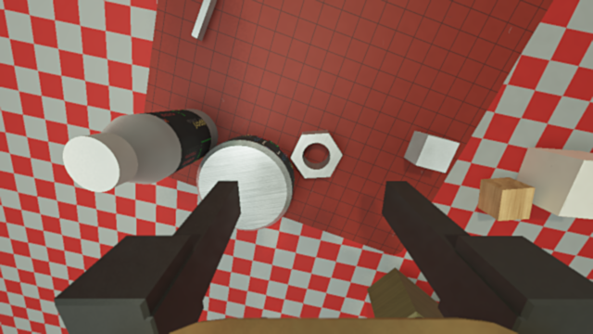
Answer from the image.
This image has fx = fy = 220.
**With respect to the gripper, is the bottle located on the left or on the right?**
The answer is left.

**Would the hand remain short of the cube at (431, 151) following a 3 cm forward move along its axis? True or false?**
True.

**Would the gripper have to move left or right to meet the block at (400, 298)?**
Right.

